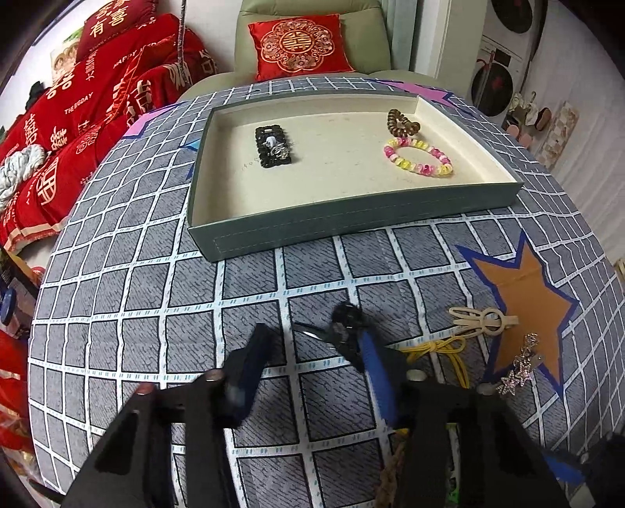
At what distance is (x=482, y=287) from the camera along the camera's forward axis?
0.140 m

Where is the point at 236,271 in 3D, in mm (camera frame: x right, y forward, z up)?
(-50, 146, -2)

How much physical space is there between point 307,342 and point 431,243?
11.0cm

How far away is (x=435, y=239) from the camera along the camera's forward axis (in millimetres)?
161

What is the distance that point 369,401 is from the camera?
0.351ft

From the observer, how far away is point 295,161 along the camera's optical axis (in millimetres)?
201

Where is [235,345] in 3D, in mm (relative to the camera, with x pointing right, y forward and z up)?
(-44, 122, -42)

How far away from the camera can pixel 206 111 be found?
0.298 meters

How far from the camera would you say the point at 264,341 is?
10.6cm

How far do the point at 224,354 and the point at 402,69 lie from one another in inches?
57.07

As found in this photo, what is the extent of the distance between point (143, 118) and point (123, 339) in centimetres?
49.1

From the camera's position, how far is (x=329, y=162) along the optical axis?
0.201 meters

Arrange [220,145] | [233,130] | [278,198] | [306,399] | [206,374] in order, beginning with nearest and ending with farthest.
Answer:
1. [206,374]
2. [306,399]
3. [278,198]
4. [220,145]
5. [233,130]

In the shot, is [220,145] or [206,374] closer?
[206,374]

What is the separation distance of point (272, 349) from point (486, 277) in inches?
6.06

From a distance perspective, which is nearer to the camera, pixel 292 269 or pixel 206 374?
pixel 206 374

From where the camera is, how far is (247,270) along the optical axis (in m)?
0.146

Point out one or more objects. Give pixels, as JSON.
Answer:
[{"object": "pale armchair", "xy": [366, 40]}, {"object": "red cushion", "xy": [299, 45]}]
